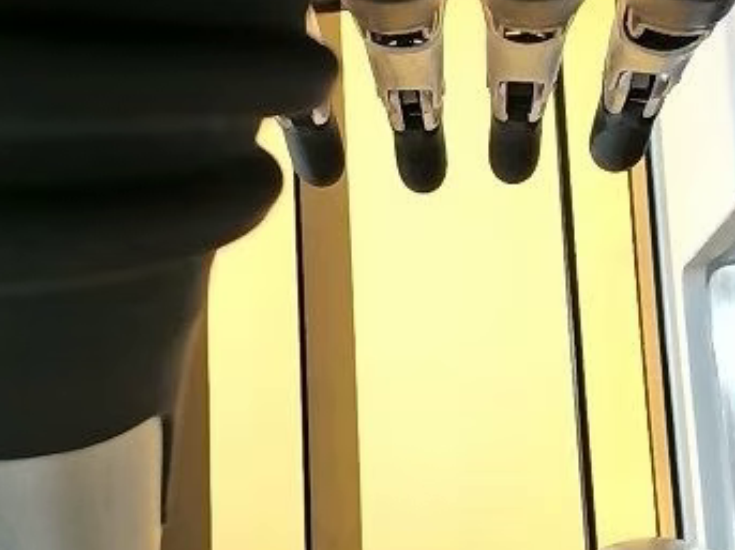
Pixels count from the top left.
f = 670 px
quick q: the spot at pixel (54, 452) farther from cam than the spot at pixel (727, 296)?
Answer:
No
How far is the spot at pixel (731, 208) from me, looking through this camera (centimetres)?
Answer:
Approx. 27.2 centimeters
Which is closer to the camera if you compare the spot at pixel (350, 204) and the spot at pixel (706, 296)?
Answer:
The spot at pixel (706, 296)
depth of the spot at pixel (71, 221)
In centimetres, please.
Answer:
Approx. 5.4 centimeters
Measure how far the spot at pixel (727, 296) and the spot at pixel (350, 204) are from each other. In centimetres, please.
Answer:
Approx. 43.7 centimeters
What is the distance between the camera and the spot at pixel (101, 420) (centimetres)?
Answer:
Approx. 6.1 centimeters
